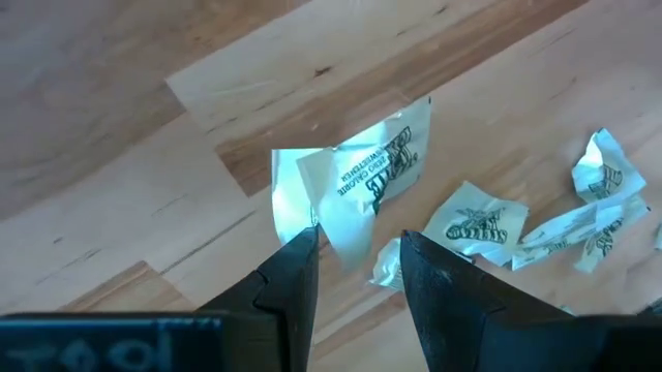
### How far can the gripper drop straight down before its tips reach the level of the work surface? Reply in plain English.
The tool tip's height over the work surface is 0.9 in.

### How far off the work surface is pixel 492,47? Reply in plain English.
Relative to the work surface, the height of pixel 492,47 is 0.0 in.

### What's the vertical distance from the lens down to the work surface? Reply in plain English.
The camera is 4.0 in above the work surface.

